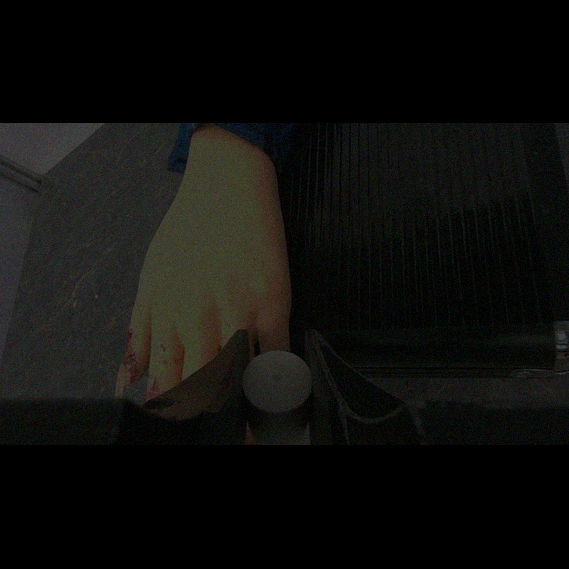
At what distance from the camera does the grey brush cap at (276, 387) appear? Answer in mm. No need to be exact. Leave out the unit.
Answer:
106
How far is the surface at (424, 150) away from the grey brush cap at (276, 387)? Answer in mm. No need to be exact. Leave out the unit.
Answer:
134
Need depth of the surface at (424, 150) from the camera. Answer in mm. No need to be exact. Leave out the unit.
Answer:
170
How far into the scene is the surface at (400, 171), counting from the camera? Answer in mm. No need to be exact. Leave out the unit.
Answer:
172
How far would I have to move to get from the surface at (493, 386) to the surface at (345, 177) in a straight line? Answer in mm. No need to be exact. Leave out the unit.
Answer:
134
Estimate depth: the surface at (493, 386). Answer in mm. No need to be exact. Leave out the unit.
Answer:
179
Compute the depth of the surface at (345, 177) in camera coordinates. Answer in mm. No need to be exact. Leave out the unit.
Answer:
186
